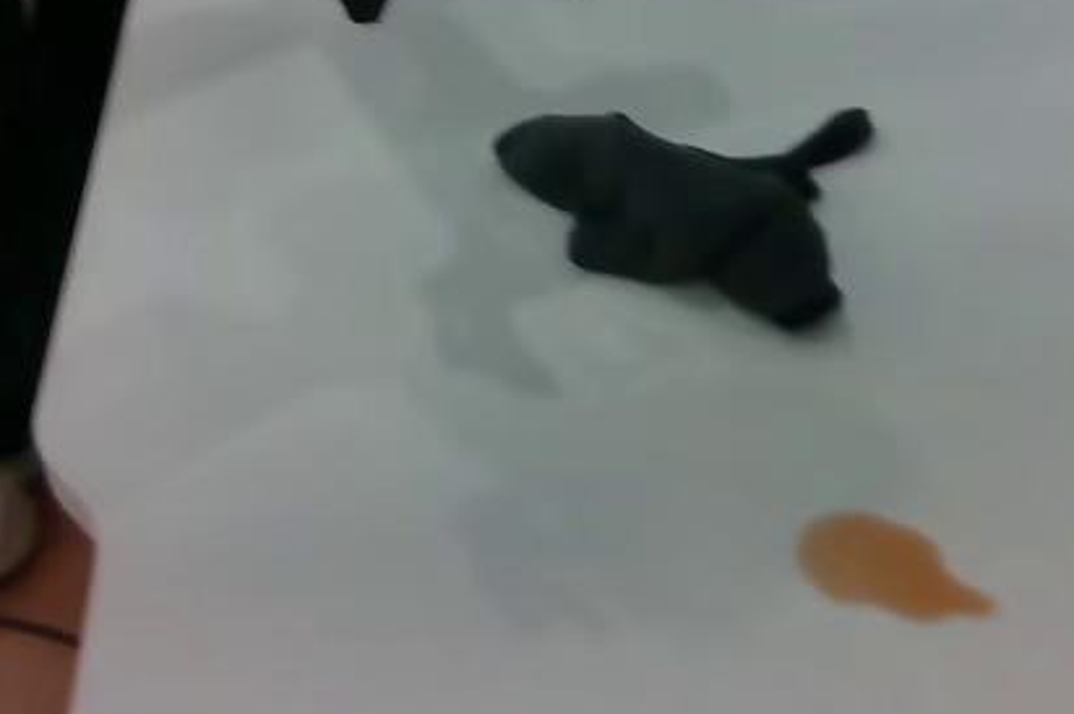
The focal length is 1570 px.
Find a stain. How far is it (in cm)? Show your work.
Pixel: (874, 561)
Opposite edges: (802, 545), (971, 587)
Apparent span = √((971 − 802)² + (587 − 545)²) = 174 px
Physical span ≈ 4.6 cm
Distance = focal length × physical span / apparent span = 1570 × 4.6 / 174 = 41.5 cm
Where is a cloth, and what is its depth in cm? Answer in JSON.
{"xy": [666, 214], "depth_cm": 50.4}
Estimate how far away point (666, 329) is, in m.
0.505
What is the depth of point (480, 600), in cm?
41.3
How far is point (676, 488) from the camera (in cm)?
44.6
